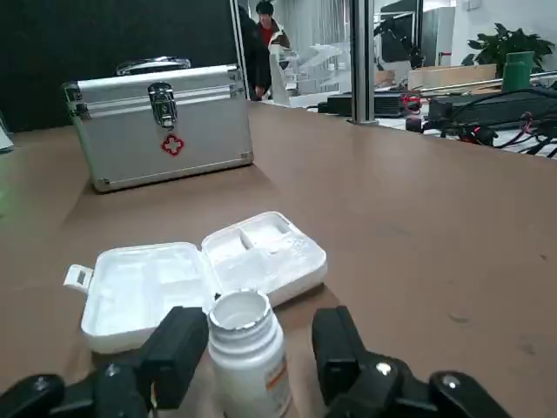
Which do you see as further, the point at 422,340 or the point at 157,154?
the point at 157,154

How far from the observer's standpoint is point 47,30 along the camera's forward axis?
141.4 centimetres

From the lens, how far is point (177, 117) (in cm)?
49.5

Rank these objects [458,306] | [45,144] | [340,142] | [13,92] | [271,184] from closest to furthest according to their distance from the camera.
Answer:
1. [458,306]
2. [271,184]
3. [340,142]
4. [45,144]
5. [13,92]

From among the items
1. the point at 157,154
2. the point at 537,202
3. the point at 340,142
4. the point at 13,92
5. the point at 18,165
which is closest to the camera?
the point at 537,202

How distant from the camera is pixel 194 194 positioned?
0.46 metres

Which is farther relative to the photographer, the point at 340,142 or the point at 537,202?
the point at 340,142

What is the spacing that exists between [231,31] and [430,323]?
1.75 m

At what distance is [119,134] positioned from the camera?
47.9cm

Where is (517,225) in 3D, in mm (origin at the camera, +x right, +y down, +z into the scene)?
(205, 12, 289)

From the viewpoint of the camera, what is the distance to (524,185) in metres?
0.37

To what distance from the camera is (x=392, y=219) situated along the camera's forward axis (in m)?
0.33

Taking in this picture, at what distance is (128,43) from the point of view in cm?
151.3

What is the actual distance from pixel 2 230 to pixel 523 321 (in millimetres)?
533

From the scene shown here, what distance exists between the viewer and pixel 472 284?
0.22 m

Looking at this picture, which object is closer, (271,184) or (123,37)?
(271,184)

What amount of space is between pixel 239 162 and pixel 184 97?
5.06 inches

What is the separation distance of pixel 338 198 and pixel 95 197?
1.180 feet

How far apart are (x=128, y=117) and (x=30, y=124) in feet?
4.71

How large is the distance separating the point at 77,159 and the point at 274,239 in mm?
725

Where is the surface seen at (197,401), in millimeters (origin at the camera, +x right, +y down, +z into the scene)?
(-41, 93, 164)

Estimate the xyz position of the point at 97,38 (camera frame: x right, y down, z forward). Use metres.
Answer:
(-0.811, -0.769, 1.476)

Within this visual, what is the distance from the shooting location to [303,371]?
17.5 cm
